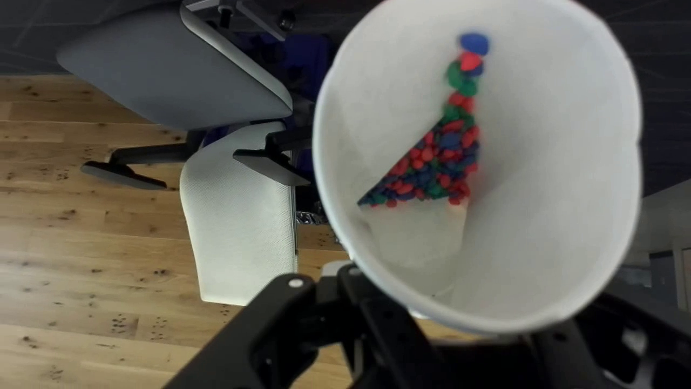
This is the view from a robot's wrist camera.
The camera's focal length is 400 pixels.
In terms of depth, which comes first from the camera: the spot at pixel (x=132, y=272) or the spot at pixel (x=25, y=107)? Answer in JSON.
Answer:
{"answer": "spot at pixel (x=132, y=272)"}
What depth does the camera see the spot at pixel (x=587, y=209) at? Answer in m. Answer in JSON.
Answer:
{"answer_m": 0.1}
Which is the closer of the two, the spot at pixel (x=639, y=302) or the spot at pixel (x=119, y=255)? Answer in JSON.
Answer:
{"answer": "spot at pixel (x=639, y=302)"}
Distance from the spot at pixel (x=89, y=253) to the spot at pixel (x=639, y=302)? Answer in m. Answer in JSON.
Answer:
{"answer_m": 2.1}
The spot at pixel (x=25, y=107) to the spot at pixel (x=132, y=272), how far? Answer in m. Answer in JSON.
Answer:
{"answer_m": 1.1}
